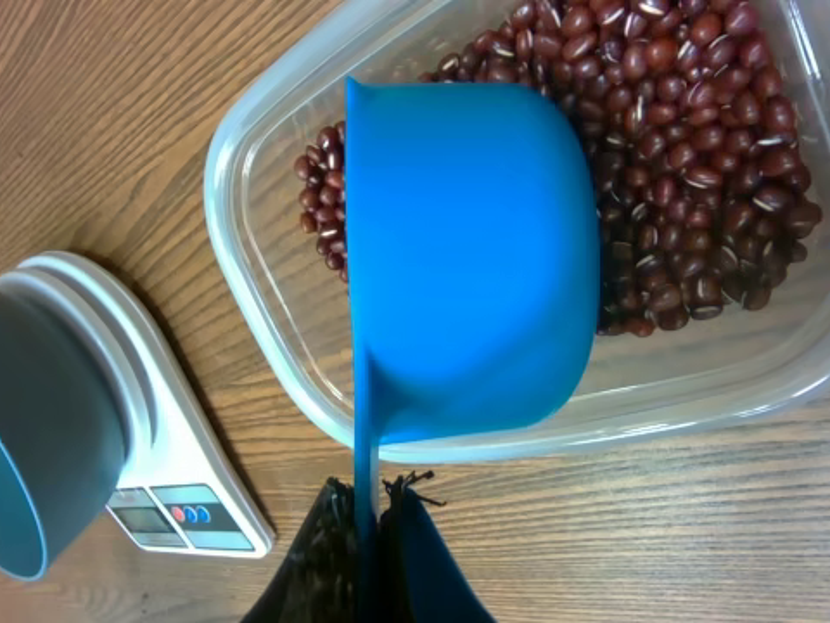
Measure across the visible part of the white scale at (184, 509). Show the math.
Actual size ≈ 21.6 cm
Edge pixels: (42, 255), (209, 554)
Apparent size = sqrt((209 - 42)^2 + (554 - 255)^2) = 342 px
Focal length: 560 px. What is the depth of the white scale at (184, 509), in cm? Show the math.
Depth = focal length * actual size / apparent size = 560 * 21.6 / 342 = 35.4 cm
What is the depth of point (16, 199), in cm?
35.7
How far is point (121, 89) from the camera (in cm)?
27.1
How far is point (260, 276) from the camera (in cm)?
17.5
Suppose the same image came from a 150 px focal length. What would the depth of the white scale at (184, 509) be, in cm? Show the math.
Depth = focal length * actual size / apparent size = 150 * 21.6 / 342 = 9.5 cm
